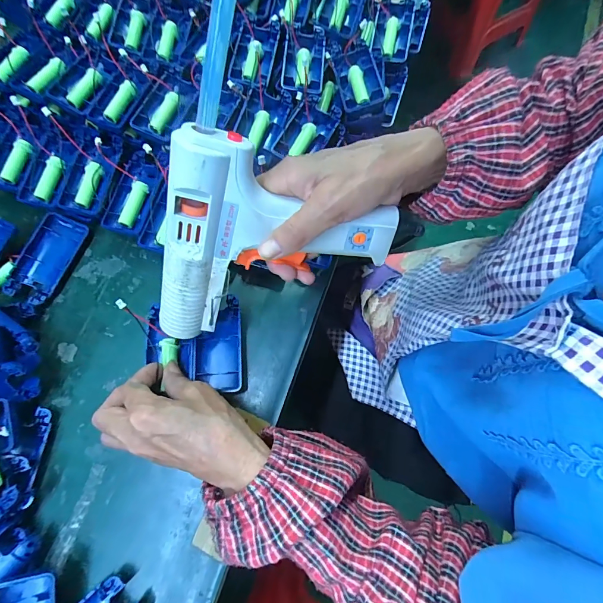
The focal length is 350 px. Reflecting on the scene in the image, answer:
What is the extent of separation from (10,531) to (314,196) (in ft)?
1.15

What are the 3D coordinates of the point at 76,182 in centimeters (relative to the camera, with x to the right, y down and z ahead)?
(-23.7, -12.5, 36.9)

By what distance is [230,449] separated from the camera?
0.24 meters

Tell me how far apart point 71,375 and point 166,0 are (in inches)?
16.73

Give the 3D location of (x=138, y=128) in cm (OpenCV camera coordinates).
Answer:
(-16.4, -17.4, 35.2)

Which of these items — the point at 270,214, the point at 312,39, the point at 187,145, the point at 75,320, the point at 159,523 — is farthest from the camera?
the point at 312,39

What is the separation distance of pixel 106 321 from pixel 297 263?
0.680 feet

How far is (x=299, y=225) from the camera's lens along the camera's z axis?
228mm

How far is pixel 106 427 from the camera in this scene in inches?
10.35

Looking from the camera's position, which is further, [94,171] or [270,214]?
[94,171]

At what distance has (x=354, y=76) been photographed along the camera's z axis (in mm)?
386

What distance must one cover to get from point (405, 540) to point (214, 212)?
264mm

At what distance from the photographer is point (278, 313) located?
350 mm

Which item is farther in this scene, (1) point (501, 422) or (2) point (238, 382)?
(2) point (238, 382)

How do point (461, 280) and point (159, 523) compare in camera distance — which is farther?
point (461, 280)

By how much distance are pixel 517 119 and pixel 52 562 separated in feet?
1.57

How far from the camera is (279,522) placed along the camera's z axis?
0.738 feet

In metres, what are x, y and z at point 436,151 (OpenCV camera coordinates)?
(0.091, -0.101, 0.236)

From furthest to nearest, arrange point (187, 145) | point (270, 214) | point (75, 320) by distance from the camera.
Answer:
point (75, 320) > point (270, 214) > point (187, 145)

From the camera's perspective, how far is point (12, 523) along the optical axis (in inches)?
10.84

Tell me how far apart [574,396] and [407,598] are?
169 millimetres

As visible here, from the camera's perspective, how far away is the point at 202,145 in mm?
205

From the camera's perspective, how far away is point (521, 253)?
0.23 metres
